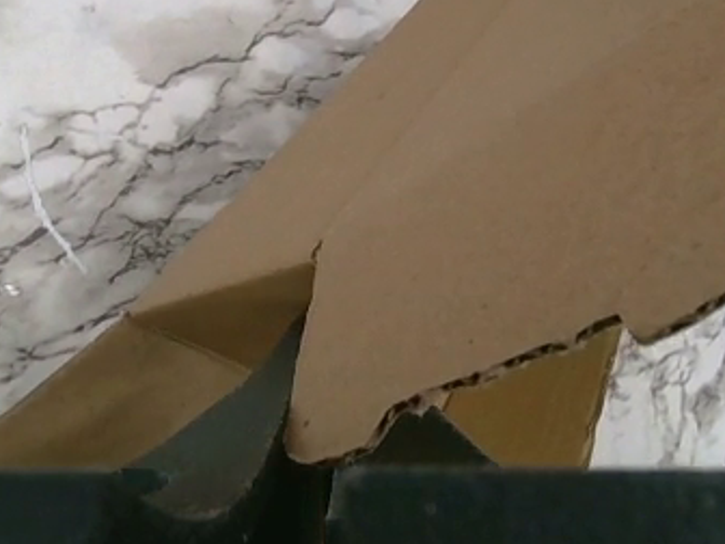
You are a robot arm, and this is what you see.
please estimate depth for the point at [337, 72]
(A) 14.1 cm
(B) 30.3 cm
(B) 30.3 cm
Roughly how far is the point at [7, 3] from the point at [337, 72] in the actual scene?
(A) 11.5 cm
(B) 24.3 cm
(A) 11.5 cm
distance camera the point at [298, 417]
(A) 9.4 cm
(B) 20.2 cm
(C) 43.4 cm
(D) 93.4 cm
(A) 9.4 cm
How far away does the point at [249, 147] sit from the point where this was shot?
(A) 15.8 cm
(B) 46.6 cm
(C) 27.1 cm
(C) 27.1 cm
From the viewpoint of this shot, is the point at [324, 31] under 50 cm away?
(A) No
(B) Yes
(B) Yes
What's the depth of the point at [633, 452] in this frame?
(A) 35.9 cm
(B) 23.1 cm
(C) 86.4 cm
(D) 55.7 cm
(A) 35.9 cm
